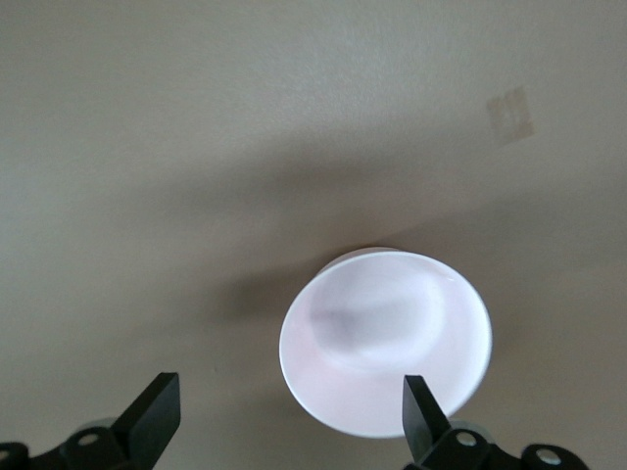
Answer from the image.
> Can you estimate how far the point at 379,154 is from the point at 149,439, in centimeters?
18.0 cm
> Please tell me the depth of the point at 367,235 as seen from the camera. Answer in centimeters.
24.0 cm
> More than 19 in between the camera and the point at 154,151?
Nope
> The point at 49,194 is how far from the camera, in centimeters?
23.1 cm
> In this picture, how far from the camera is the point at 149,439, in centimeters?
12.3 cm
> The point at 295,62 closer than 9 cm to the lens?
Nope
